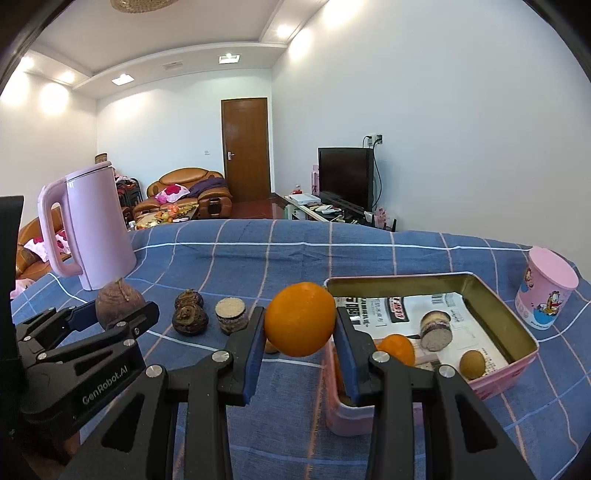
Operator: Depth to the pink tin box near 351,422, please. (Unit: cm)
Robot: 11.1
